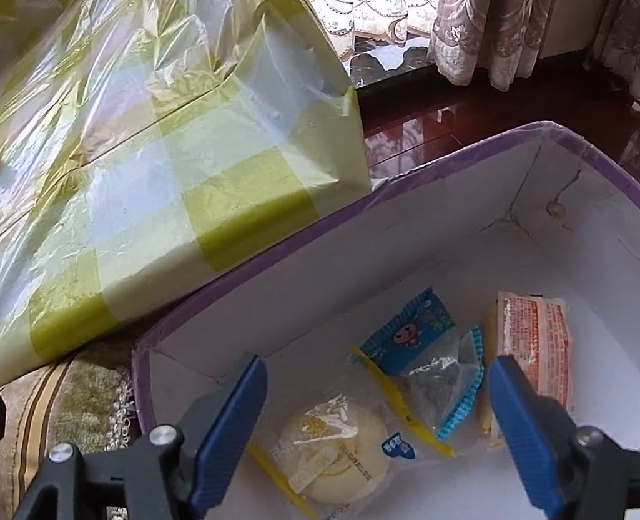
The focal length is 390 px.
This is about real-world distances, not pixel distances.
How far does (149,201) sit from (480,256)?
0.806ft

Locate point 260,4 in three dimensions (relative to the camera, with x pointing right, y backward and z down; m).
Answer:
(-0.042, -0.193, -0.153)

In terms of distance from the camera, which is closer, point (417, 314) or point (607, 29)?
point (417, 314)

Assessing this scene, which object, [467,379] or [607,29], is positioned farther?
[607,29]

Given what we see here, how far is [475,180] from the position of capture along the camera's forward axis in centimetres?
23.3

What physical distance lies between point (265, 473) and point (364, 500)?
0.213 feet

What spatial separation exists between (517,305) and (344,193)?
0.15 metres

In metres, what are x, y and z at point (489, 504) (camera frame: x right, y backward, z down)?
(0.108, -0.201, 0.167)

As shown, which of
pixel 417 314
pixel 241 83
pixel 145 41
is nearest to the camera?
pixel 241 83

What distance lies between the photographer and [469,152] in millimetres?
210

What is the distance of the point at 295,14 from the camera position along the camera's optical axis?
191 millimetres

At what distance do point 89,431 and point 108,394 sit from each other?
0.081 ft

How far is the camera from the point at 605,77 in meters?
1.07

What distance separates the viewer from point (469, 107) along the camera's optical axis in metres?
1.11

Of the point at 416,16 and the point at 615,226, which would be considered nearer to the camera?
the point at 615,226

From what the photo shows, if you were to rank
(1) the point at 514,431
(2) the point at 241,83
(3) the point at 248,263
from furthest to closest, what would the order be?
(2) the point at 241,83, (3) the point at 248,263, (1) the point at 514,431

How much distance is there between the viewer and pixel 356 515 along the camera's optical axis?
8.11 inches

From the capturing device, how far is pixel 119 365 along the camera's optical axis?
0.17 meters

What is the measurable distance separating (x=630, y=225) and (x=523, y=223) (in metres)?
0.11

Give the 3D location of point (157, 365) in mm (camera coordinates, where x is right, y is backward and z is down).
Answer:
(-89, -187, 55)

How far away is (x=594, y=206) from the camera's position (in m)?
0.22

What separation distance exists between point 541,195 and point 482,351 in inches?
5.36

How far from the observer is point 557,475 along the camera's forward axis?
0.06m
